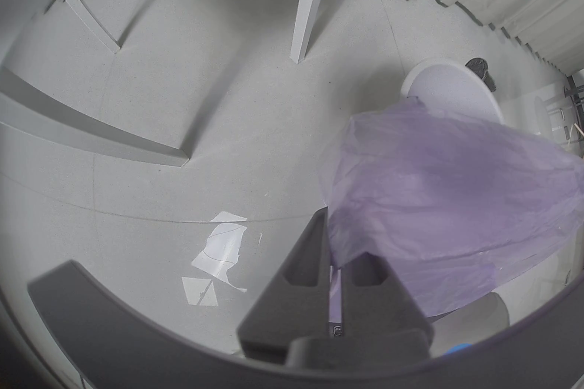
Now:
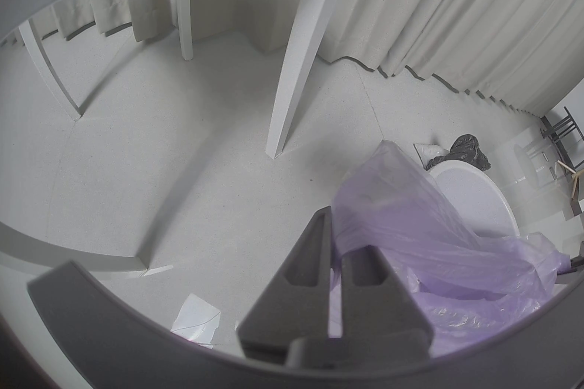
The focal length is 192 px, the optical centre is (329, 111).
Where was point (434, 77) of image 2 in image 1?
[457, 5]
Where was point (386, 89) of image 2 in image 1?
[407, 10]
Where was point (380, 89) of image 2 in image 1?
[400, 10]
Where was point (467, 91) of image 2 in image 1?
[491, 26]
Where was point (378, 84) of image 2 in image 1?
[398, 6]
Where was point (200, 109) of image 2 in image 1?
[230, 25]
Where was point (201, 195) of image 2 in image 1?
[235, 94]
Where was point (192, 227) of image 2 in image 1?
[228, 120]
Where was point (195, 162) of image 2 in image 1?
[229, 68]
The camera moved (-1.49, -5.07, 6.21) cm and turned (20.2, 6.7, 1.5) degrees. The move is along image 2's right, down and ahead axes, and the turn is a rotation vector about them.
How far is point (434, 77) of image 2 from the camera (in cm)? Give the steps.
In image 1: (457, 5)
Lens distortion: too large to triangulate
Estimated depth ≈ 94.6 cm
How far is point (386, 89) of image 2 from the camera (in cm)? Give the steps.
In image 1: (407, 10)
Lens distortion: too large to triangulate
Estimated depth ≈ 70.8 cm
